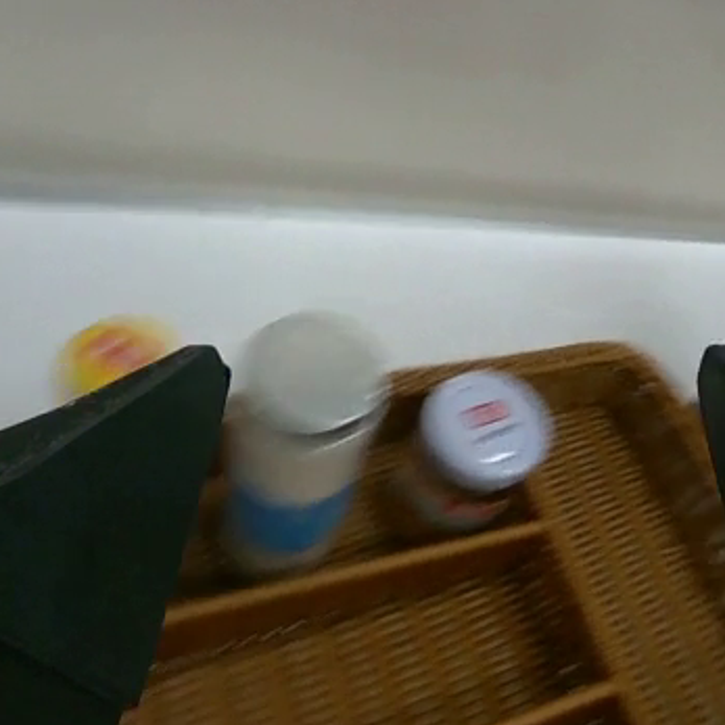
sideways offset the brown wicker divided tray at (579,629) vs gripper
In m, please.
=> Something like 0.052 m right.
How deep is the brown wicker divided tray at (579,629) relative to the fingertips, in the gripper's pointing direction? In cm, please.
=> It's 3.8 cm.
